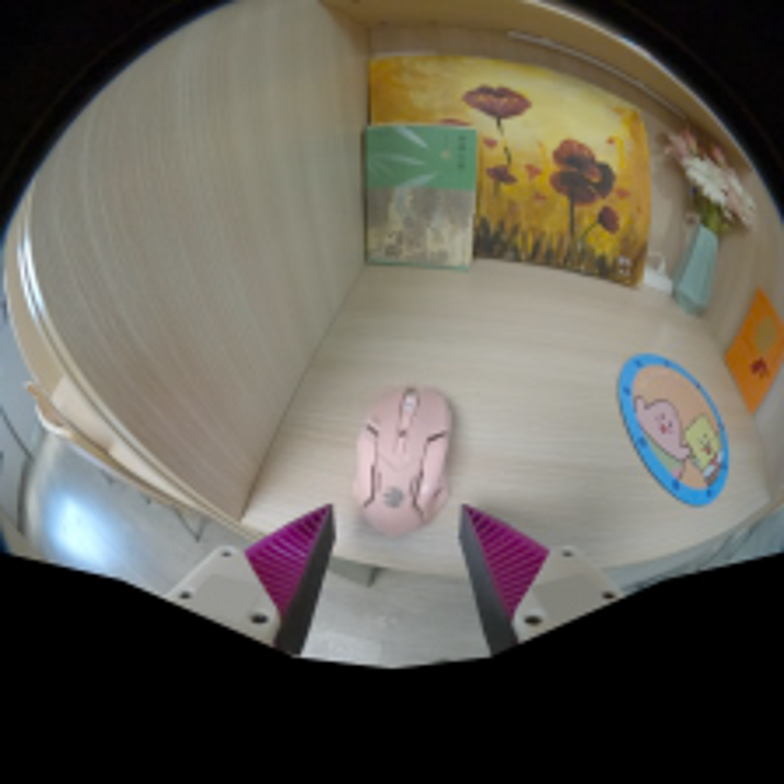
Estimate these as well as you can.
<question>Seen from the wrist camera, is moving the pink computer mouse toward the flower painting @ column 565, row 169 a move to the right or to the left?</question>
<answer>right</answer>
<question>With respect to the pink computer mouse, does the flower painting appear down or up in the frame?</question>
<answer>up</answer>
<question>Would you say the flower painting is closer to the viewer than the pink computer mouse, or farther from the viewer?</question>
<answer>farther</answer>
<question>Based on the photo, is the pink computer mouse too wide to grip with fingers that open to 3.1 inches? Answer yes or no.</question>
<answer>no</answer>
